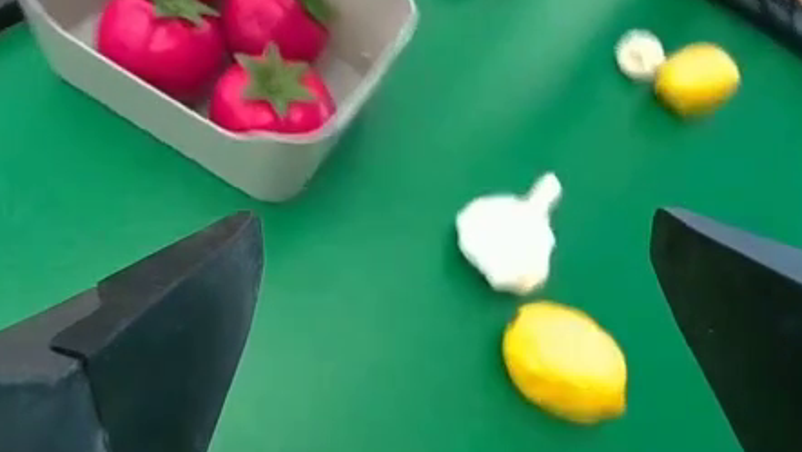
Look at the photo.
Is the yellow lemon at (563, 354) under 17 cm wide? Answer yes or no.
yes
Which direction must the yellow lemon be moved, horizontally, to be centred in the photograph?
left
